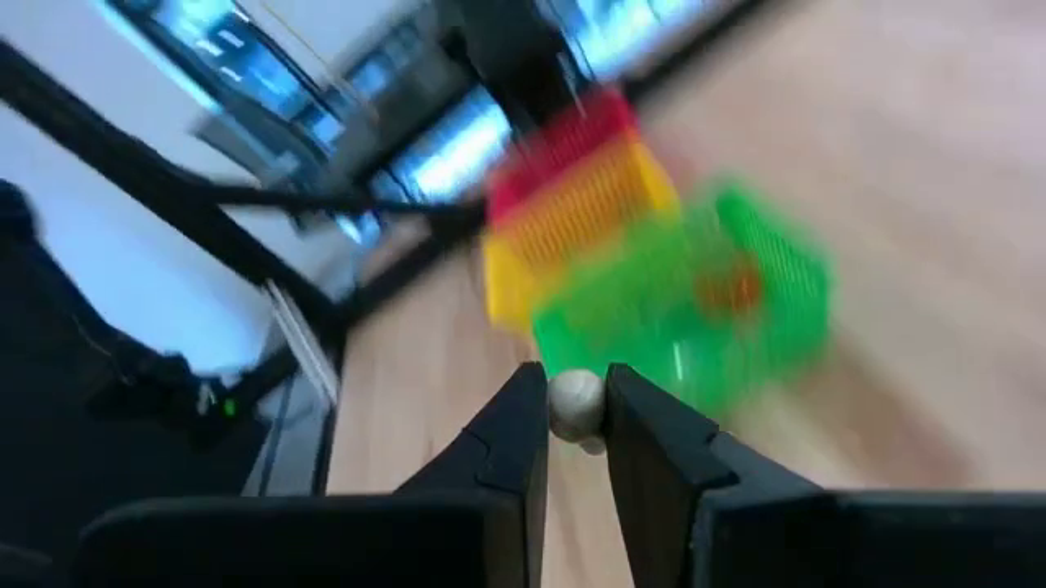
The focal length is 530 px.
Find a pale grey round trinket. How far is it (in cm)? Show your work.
Location: (572, 402)
Opposite edges: (576, 369), (576, 443)
Size in pixels = 443 - 369 = 74 px
Real size ≈ 1.4 cm
Depth = focal length × real size / size in pixels = 530 × 1.4 / 74 = 10.0 cm
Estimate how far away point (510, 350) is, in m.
0.434
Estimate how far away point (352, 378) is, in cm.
57.1
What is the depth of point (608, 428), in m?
0.096
